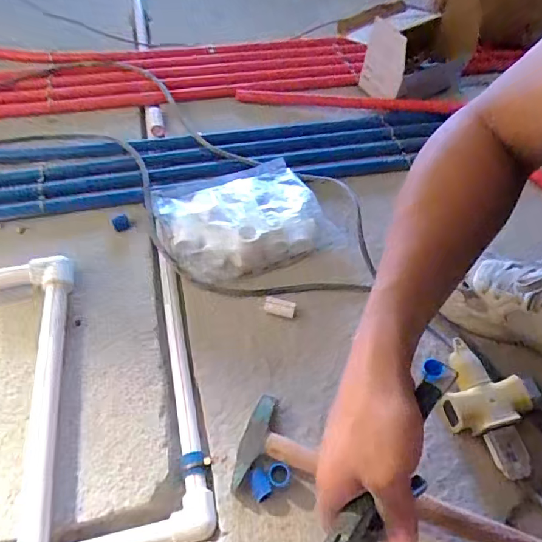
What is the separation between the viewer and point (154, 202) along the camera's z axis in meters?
0.649

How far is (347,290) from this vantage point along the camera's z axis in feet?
1.968

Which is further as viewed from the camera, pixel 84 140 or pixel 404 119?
pixel 404 119

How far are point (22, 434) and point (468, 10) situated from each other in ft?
3.621

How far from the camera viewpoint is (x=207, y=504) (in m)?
0.436

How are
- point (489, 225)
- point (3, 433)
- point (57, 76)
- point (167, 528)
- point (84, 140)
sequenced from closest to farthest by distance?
point (489, 225) → point (167, 528) → point (3, 433) → point (84, 140) → point (57, 76)

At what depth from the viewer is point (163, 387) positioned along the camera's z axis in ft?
1.676

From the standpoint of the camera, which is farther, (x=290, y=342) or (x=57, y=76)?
(x=57, y=76)

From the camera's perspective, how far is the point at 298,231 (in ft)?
1.975

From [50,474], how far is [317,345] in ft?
1.043

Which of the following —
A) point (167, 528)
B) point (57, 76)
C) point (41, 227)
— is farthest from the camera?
point (57, 76)

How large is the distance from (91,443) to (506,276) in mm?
503

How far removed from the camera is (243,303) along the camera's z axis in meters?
0.578

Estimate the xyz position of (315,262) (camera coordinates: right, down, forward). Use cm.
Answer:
(6.0, -1.2, 61.1)

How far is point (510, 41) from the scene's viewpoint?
98.4 centimetres

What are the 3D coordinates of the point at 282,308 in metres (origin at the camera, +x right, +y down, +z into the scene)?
(0.015, 0.048, 0.565)

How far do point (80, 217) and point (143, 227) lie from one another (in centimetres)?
10.1

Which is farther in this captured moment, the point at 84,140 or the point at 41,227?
the point at 84,140

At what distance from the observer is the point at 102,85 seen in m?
0.825

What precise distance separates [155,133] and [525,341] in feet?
2.090

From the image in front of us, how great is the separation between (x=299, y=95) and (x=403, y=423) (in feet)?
2.313

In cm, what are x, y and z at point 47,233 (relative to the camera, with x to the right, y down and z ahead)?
(-31.5, -5.4, 62.9)

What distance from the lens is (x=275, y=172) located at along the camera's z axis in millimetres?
685
